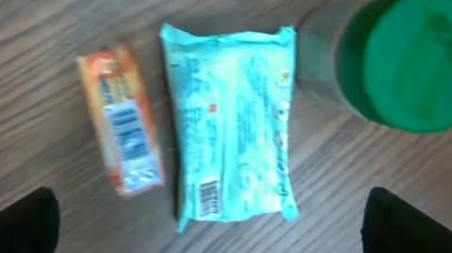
The packet at (x=112, y=82) has a width of 1 inch.
The overall length of the packet at (x=112, y=82) works out to 3 inches.
Judging by eye, the packet at (x=112, y=82) is 7 inches from the camera.
The teal pack at (x=230, y=70) sits 8 inches from the camera.
